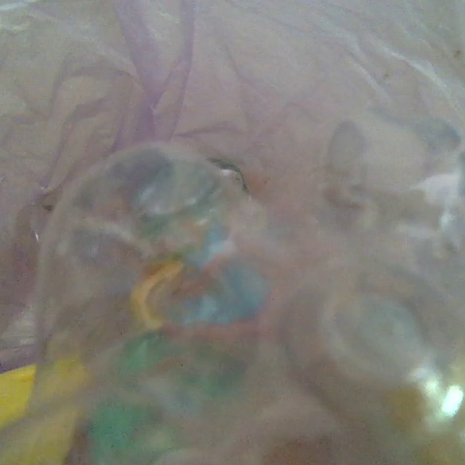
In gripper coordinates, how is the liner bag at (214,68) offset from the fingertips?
left by 1.0 centimetres, up by 6.5 centimetres, forward by 9.4 centimetres
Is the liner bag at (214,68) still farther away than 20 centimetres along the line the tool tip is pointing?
no
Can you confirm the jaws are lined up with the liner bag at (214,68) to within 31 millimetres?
no
